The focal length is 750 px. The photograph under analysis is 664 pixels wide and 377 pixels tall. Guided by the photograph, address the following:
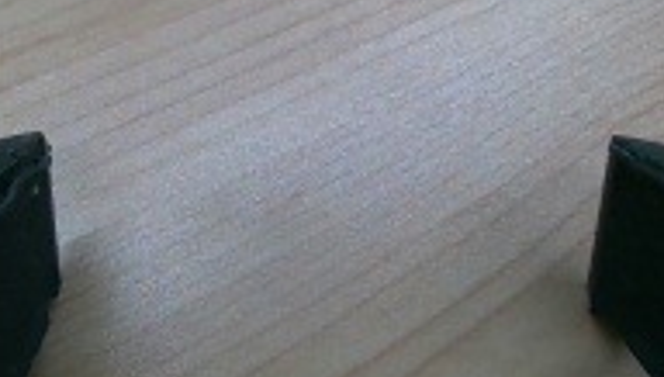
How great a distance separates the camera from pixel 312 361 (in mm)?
102

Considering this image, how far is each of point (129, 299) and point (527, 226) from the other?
58 mm

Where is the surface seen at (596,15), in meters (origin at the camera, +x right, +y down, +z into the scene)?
(0.045, -0.030, 0.132)

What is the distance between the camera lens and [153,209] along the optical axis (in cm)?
10.9

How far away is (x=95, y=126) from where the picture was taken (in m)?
0.114

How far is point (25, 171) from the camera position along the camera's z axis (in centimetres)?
7.9

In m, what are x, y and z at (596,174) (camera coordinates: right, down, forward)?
(0.040, -0.002, 0.119)

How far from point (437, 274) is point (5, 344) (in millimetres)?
59

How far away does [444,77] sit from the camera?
0.124 meters

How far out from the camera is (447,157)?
4.64 inches

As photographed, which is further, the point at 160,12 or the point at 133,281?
the point at 160,12

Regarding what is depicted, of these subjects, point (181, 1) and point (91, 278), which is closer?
point (91, 278)

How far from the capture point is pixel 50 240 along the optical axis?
3.34 inches

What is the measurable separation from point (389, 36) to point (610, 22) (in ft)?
0.125

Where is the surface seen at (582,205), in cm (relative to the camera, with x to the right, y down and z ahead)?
(3.7, 0.2, 11.7)

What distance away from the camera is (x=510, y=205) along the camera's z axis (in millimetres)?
115

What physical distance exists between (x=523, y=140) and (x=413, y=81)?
1.9 centimetres

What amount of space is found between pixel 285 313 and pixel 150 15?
5.6 centimetres

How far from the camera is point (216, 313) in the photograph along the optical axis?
0.104 meters

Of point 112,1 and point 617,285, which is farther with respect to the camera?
point 112,1

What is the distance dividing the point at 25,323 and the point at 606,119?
0.092 metres
